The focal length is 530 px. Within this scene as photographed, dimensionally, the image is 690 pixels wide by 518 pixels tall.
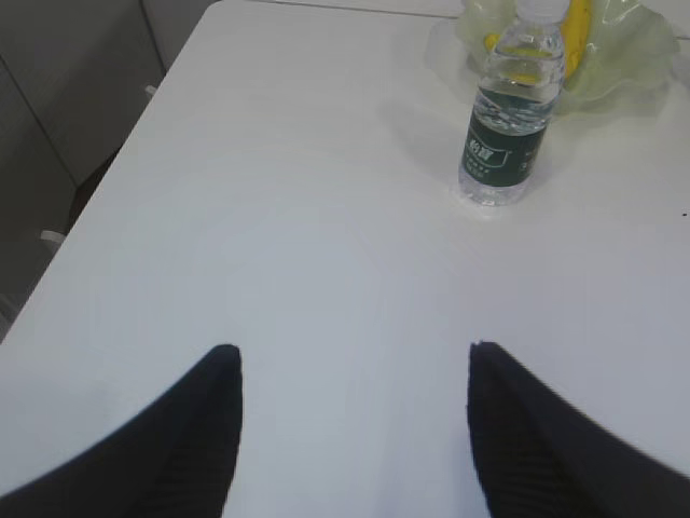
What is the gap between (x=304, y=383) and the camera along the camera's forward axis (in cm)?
35.9

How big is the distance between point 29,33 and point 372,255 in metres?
0.964

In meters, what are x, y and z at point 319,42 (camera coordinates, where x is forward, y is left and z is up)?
(0.615, 0.030, 0.230)

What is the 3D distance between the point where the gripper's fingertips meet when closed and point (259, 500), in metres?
0.235

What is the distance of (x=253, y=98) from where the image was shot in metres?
0.551

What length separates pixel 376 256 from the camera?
0.426 m

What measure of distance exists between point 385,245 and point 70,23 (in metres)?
1.031

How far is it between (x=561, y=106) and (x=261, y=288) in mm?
348

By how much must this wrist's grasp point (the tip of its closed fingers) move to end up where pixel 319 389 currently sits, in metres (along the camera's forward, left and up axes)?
(0.236, 0.020, -0.067)

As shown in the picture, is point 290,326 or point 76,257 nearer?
point 290,326

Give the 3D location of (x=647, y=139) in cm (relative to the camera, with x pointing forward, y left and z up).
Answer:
(51.3, -28.9, 9.8)

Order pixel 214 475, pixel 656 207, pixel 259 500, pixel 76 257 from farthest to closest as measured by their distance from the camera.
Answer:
pixel 656 207, pixel 76 257, pixel 259 500, pixel 214 475

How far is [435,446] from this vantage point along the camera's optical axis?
334mm

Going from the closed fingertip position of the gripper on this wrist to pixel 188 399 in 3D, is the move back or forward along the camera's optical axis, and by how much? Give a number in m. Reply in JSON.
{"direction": "back", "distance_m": 0.029}

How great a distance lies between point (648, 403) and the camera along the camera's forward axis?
0.351 m

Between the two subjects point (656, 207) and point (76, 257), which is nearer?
point (76, 257)

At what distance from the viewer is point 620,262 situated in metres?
0.422

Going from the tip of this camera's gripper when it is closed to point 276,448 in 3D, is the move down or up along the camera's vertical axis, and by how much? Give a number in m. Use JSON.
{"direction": "down", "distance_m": 0.097}

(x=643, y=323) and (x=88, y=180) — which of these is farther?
(x=88, y=180)

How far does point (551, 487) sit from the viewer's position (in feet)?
0.248

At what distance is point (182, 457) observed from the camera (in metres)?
0.083

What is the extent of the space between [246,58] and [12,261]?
0.824 meters

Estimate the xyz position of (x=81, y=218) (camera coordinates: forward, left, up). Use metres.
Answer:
(0.451, 0.223, 0.019)

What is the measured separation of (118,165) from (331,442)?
0.320m

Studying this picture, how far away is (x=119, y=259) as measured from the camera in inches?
16.71

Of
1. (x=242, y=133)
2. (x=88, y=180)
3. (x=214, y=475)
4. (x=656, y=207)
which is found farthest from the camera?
(x=88, y=180)

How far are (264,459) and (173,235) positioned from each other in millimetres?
200
